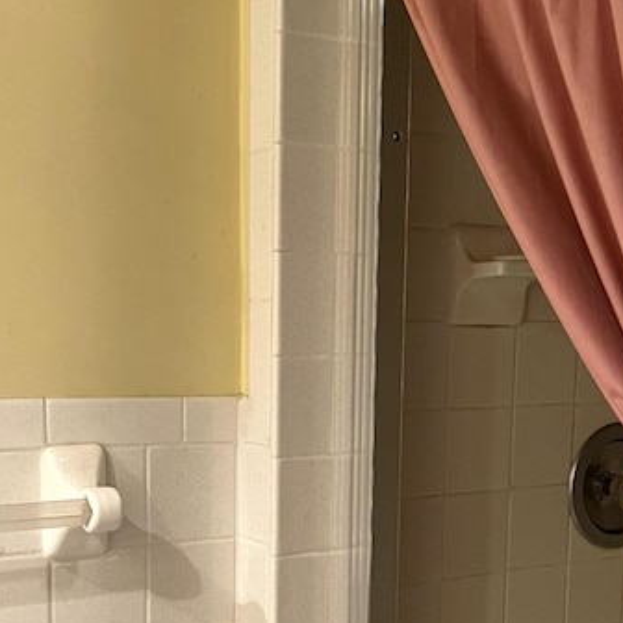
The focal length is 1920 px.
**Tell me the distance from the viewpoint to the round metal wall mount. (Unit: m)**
2.44 meters

